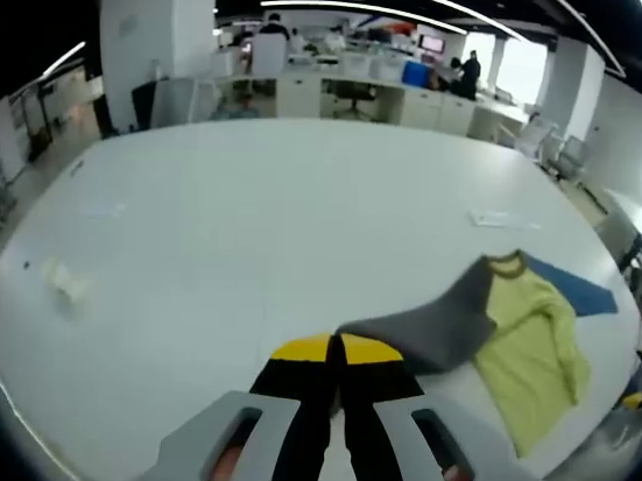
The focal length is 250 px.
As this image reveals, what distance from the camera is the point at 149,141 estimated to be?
76.9 centimetres

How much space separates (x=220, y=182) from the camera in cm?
56.2

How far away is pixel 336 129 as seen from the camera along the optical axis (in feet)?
2.697

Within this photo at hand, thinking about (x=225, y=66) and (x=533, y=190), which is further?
(x=225, y=66)

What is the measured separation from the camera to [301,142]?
727 mm

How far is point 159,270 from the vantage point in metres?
0.370

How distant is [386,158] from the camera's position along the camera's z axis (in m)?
0.685

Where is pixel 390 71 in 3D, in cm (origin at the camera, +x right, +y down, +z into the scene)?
(64.3, -158.9, 186.7)

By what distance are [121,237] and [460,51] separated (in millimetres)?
8636

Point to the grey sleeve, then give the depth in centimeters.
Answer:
(435, 326), 30.9 centimeters

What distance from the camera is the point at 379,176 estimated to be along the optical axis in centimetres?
60.8

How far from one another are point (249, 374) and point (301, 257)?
0.678 ft

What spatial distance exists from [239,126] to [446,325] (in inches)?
35.53

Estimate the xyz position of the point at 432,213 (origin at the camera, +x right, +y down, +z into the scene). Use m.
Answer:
(0.252, -0.059, 0.515)

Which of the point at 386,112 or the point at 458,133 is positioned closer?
the point at 458,133

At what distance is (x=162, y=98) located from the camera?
0.940 metres

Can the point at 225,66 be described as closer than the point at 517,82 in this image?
Yes

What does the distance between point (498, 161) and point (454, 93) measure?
1.781 metres
